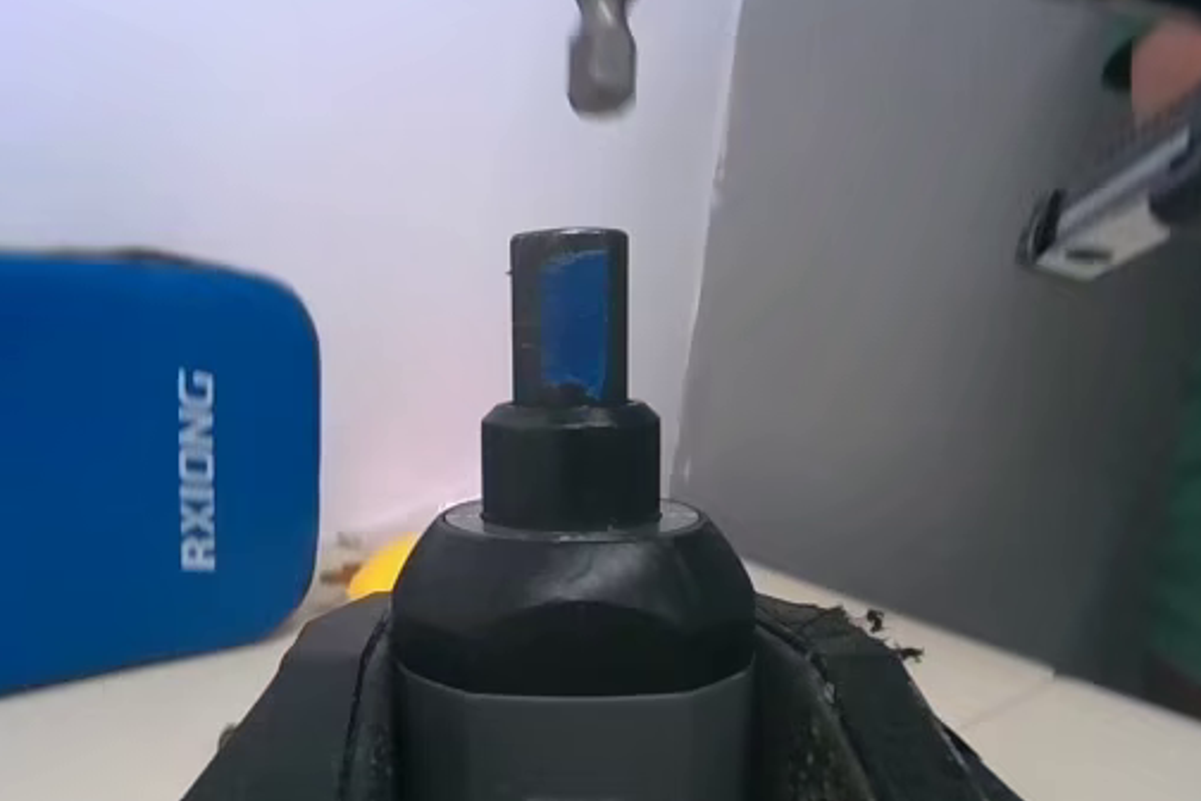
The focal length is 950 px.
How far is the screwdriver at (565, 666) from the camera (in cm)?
8.0
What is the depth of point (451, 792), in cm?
7.8
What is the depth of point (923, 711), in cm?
6.7
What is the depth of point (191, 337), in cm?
43.9
